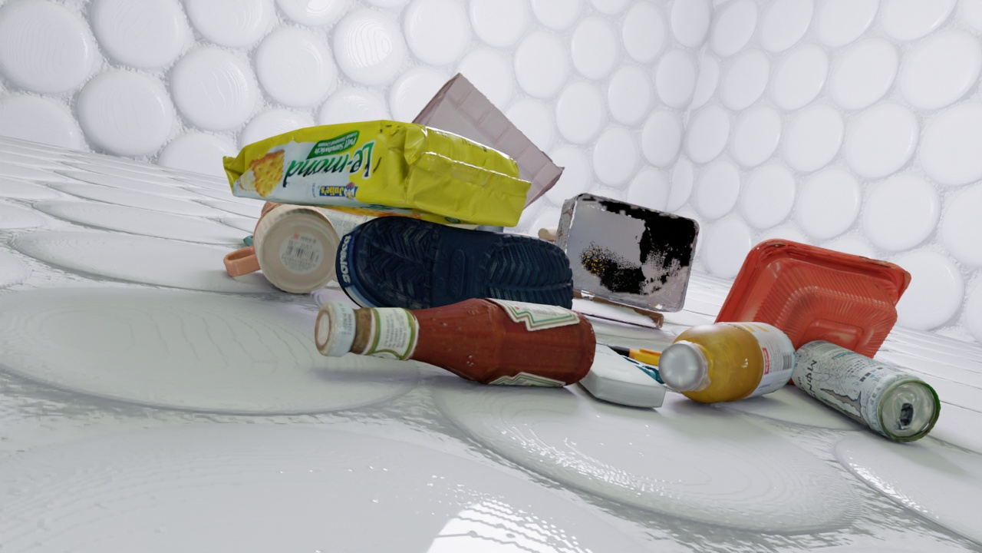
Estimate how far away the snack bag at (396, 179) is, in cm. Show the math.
Opposite edges: (224, 158), (528, 193)
True size ≈ 26.9 cm
Apparent size = sqrt((528 - 224)^2 + (193 - 158)^2) = 306 px
Focal length ≈ 700 px
Distance from the camera = focal length * true size / apparent size = 700 * 26.9 / 306 = 61.5 cm
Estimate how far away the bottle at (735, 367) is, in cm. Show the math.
Opposite edges: (659, 364), (795, 360)
True size ≈ 11.7 cm
Apparent size = sqrt((795 - 659)^2 + (364 - 360)^2) = 136 px
Distance from the camera = focal length * true size / apparent size = 700 * 11.7 / 136 = 60.2 cm
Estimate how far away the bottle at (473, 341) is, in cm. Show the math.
Opposite edges: (315, 336), (595, 345)
True size ≈ 19.5 cm
Apparent size = sqrt((595 - 315)^2 + (345 - 336)^2) = 280 px
Distance from the camera = focal length * true size / apparent size = 700 * 19.5 / 280 = 48.8 cm
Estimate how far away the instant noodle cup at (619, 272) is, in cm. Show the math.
Opposite edges: (580, 256), (667, 282)
True size ≈ 14.9 cm
Apparent size = sqrt((667 - 580)^2 + (282 - 256)^2) = 91 px
Distance from the camera = focal length * true size / apparent size = 700 * 14.9 / 91 = 114.6 cm
